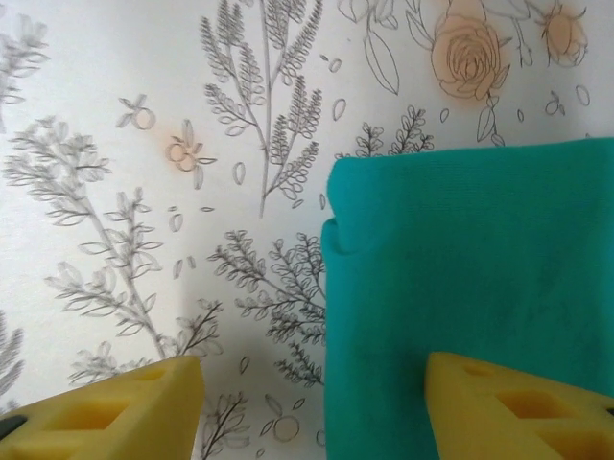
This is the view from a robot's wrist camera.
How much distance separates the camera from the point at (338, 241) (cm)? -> The depth is 10.5 cm.
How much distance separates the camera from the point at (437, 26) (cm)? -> The depth is 12.0 cm.
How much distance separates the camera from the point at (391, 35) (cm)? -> The depth is 11.8 cm.
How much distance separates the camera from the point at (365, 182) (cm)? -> The depth is 9.7 cm.
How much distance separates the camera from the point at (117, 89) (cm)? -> The depth is 10.3 cm.
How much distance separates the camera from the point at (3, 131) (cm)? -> The depth is 9.9 cm.
